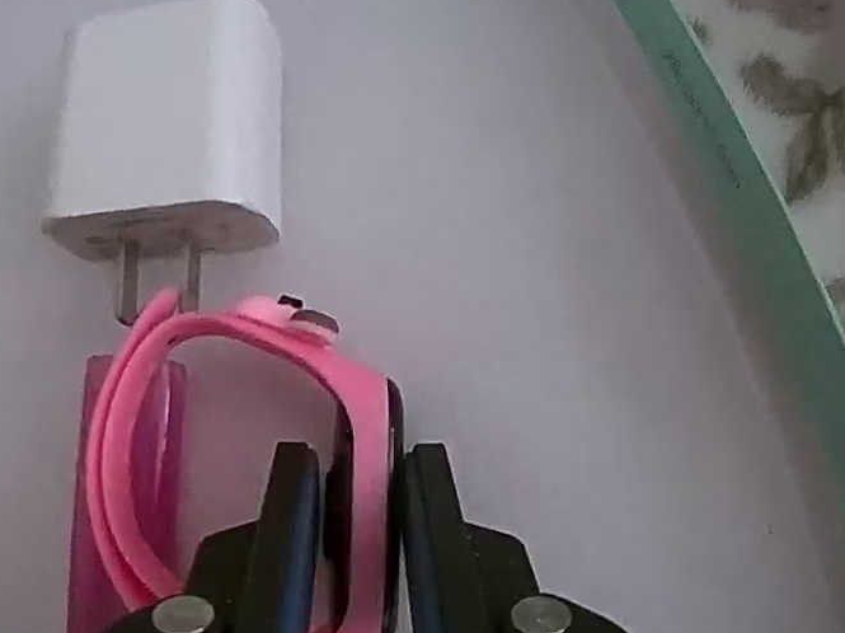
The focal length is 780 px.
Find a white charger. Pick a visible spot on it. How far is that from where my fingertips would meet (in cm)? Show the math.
Where the fingertips would meet: pixel (356, 476), depth ≈ 12.9 cm
White charger: pixel (170, 95), depth ≈ 13.1 cm
Forward = object depth - fingertip depth = 13.1 - 12.9 = 0.2 cm
Right of the fingertips ≈ -3.2 cm
Down from the fingertips ≈ -6.5 cm
Total distance = sqrt(forward^2 + right^2 + down^2) = sqrt(0.2^2 + (-3.2)^2 + (-6.5)^2) = 7.2 cm
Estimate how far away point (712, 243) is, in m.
0.131
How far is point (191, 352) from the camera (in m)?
0.145
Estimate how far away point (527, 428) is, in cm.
13.1
